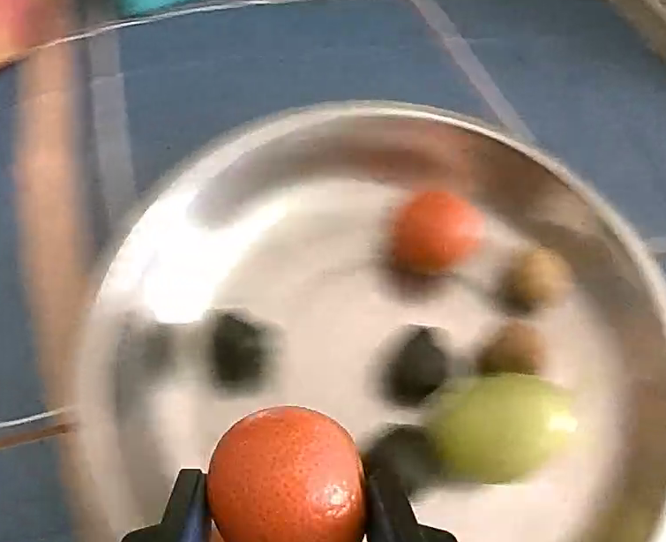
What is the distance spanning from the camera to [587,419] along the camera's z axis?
208 millimetres

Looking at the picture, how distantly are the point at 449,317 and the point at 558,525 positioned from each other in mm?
98

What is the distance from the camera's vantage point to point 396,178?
9.47 inches

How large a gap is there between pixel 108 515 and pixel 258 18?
0.274 meters

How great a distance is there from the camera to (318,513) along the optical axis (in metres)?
0.096

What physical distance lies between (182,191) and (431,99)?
0.151 meters

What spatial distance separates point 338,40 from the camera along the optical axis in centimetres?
29.5

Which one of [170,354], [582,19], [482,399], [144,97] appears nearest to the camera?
[482,399]

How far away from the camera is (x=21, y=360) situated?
0.191 metres

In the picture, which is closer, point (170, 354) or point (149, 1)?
point (170, 354)

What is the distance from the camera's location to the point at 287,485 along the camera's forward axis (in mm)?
97

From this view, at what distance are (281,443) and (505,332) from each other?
12.4cm

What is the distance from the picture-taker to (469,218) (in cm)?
21.3

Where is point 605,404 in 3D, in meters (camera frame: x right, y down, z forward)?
(0.119, 0.053, 0.208)

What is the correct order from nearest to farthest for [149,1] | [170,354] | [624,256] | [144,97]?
[170,354]
[624,256]
[144,97]
[149,1]

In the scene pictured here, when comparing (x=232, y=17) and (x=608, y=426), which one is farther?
(x=232, y=17)

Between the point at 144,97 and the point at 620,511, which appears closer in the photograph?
the point at 620,511

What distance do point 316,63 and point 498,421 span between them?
207 mm

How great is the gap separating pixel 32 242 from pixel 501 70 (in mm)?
273

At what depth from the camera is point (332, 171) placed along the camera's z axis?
0.766ft

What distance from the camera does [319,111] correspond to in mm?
223

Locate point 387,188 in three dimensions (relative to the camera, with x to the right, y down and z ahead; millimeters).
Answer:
(25, -37, 241)

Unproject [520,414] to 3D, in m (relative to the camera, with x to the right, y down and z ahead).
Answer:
(0.063, 0.046, 0.169)
